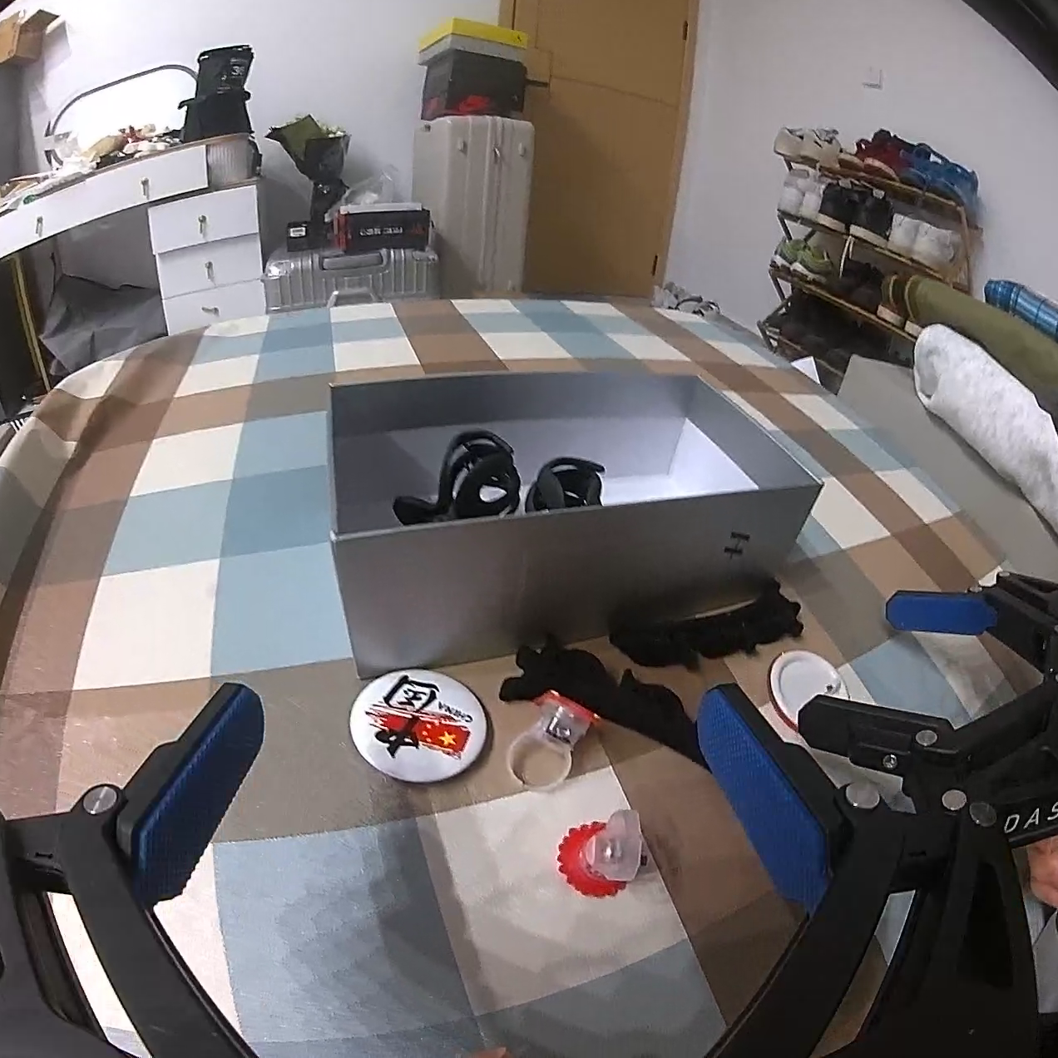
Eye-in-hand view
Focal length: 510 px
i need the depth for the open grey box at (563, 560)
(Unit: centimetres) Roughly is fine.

15 centimetres.

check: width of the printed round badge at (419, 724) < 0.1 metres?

yes

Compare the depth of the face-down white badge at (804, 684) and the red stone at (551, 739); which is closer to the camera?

Pretty sure it's the red stone.

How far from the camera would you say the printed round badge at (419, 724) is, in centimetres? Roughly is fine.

Roughly 15 centimetres from the viewpoint.

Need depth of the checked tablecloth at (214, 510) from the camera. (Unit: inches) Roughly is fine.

About 9 inches from the camera.

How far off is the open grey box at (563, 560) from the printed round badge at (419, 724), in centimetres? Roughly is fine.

Roughly 7 centimetres in a straight line.

